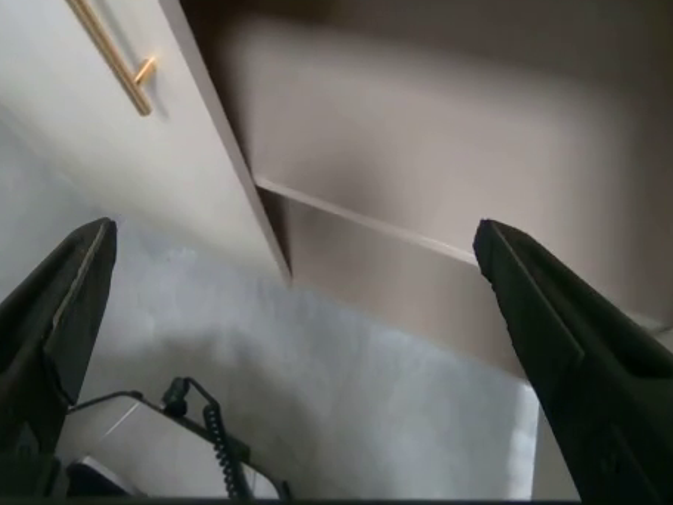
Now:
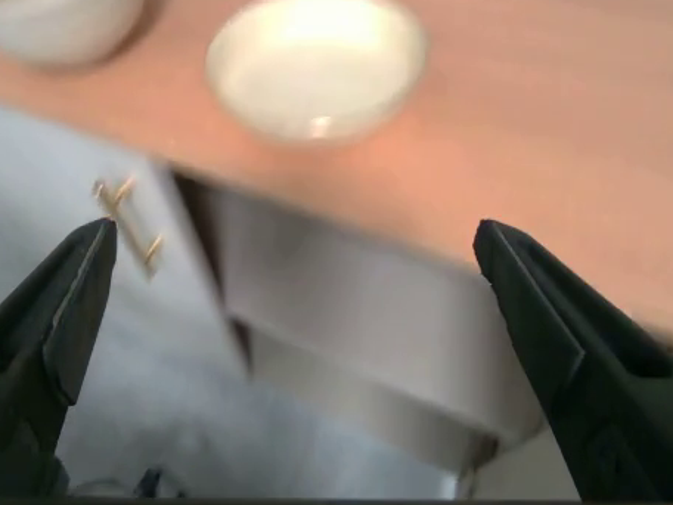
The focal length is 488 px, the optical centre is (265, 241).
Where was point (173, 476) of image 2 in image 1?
[203, 388]
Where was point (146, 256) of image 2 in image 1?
[135, 81]
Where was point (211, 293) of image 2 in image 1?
[234, 150]
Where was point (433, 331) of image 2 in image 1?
[529, 192]
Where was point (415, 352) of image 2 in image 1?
[505, 219]
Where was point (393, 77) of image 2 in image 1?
out of view
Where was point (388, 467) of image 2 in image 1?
[453, 378]
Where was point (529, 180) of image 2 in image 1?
out of view
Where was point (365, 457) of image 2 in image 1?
[425, 367]
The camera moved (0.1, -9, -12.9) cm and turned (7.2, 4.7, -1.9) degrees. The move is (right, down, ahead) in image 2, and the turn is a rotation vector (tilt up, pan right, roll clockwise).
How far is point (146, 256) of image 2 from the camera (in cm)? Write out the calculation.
Same point in image 1: (135, 81)
Lens distortion: small
Without the rotation = (135, 81) rotated by (-7.2, -4.7, 1.9) degrees = (101, 139)
Parallax in y = 139 − 256 = -117 px
Pixels from centre = 139 − 241 = -102 px
Depth = (focal length × move down − pixels from centre × move ahead) / parallax = (488 × (-9) − (-102) × (-12.9)) / (-117) = (-4392 − 1315.8) / (-117) = -5707.8 / (-117) = 48.8 cm
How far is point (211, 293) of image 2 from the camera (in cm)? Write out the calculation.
Same point in image 1: (234, 150)
Lens distortion: small
Without the rotation = (234, 150) rotated by (-7.2, -4.7, 1.9) degrees = (196, 210)
Parallax in y = 210 − 293 = -83 px
Pixels from centre = 210 − 241 = -31 px
Depth = (focal length × move down − pixels from centre × move ahead) / parallax = (488 × (-9) − (-31) × (-12.9)) / (-83) = (-4392 − 399.9) / (-83) = -4791.9 / (-83) = 57.7 cm
